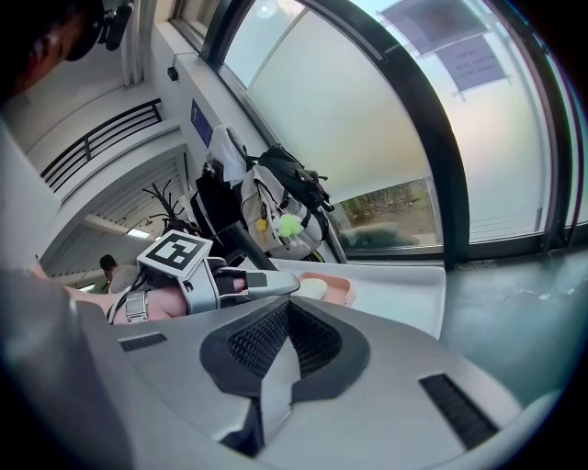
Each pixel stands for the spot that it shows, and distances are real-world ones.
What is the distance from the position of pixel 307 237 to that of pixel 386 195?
2.493 feet

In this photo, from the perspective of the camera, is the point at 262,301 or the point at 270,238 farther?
the point at 270,238

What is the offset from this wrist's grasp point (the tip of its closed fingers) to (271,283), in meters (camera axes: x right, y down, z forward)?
(-0.017, 0.010, 0.052)

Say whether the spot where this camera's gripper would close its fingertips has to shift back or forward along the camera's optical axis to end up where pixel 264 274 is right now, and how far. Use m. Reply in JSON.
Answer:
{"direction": "forward", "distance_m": 0.056}

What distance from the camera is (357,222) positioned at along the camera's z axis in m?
1.249

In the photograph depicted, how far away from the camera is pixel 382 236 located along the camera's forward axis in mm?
1129

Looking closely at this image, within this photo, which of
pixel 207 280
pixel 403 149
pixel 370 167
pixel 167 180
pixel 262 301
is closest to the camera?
pixel 262 301

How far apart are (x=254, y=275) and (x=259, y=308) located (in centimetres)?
7.8

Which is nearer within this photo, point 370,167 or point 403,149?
point 403,149

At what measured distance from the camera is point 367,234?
123.2cm

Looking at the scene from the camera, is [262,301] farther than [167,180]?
No

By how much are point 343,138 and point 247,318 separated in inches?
37.87

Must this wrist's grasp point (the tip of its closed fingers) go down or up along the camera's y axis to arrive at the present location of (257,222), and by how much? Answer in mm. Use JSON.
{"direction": "up", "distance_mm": 92}

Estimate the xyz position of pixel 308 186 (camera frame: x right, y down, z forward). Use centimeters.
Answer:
(7.7, -20.4, 62.9)

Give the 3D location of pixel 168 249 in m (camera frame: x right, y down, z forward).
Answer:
(-0.140, 0.021, 0.127)

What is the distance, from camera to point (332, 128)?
28.66 inches

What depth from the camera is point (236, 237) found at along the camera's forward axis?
322 millimetres

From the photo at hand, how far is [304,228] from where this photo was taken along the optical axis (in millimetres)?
588

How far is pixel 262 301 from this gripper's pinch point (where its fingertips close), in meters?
0.019

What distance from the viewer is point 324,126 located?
746 mm

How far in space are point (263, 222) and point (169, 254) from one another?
53.8 centimetres

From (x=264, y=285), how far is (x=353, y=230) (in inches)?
52.87

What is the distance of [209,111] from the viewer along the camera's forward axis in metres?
0.816

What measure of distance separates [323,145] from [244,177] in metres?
0.563

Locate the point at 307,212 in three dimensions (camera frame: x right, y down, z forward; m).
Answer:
(0.070, -0.080, 0.611)

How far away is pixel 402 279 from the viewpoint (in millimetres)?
145

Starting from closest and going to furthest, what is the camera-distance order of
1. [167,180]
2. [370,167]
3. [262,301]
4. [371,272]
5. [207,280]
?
[262,301], [207,280], [371,272], [370,167], [167,180]
